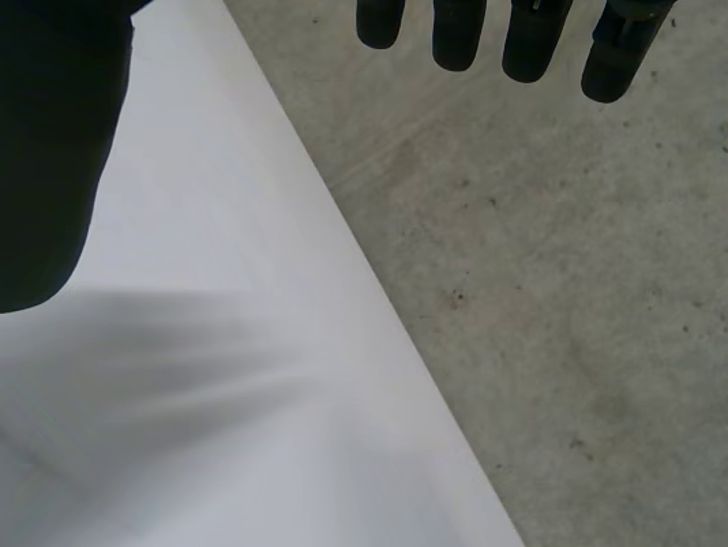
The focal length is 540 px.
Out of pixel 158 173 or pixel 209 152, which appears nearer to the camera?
pixel 158 173

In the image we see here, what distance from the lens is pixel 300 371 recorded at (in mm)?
367

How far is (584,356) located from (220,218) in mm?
417

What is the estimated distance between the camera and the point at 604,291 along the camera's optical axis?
58.2 cm

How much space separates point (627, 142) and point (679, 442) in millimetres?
318

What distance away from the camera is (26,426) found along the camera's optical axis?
18.3 centimetres

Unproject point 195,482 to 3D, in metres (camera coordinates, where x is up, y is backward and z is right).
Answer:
(-0.091, -0.235, -0.074)

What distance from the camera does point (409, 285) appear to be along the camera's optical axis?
0.66 metres

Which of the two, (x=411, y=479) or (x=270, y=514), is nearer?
(x=270, y=514)

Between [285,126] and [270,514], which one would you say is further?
[285,126]

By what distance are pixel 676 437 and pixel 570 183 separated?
286 millimetres

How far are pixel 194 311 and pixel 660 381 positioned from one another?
487 millimetres

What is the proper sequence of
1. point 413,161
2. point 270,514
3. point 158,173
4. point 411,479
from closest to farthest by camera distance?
point 270,514, point 158,173, point 411,479, point 413,161

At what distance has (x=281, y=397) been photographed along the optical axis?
0.33 metres

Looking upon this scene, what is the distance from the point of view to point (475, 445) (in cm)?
62.3

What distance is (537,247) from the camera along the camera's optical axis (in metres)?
0.61

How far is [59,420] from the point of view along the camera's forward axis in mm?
195

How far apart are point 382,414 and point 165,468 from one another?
250mm

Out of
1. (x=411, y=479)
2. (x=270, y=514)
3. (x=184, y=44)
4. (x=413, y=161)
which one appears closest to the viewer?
(x=270, y=514)

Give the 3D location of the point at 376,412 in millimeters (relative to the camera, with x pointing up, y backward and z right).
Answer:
(-113, -440, 10)

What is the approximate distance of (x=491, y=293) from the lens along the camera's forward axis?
0.62m

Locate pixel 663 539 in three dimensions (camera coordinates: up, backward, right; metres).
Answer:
(-0.271, -0.552, 0.305)

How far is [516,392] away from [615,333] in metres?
0.12
